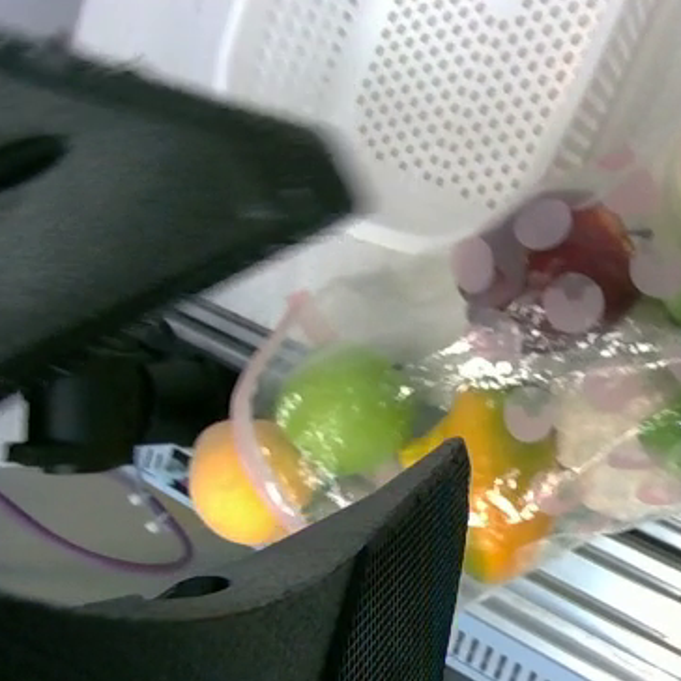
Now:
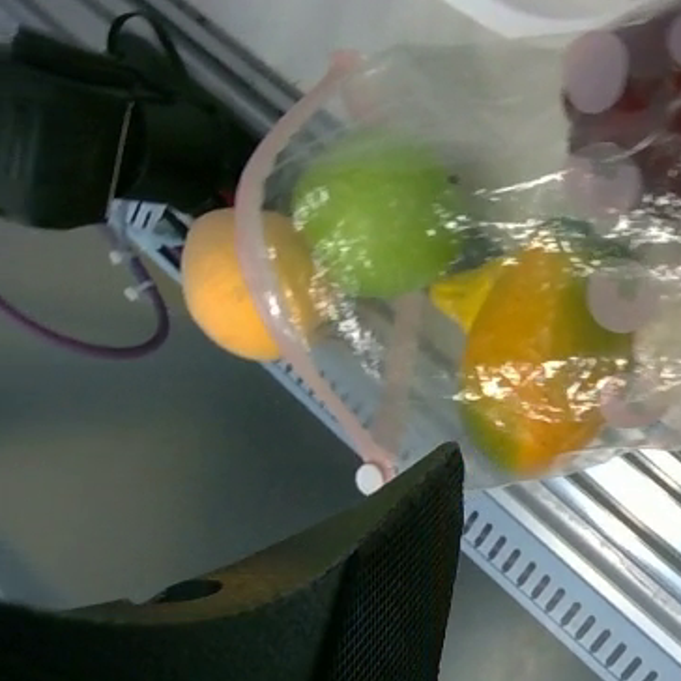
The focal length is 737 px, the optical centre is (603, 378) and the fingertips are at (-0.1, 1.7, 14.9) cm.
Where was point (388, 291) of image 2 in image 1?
[363, 462]
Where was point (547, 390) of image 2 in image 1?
[495, 502]
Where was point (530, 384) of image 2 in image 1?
[482, 501]
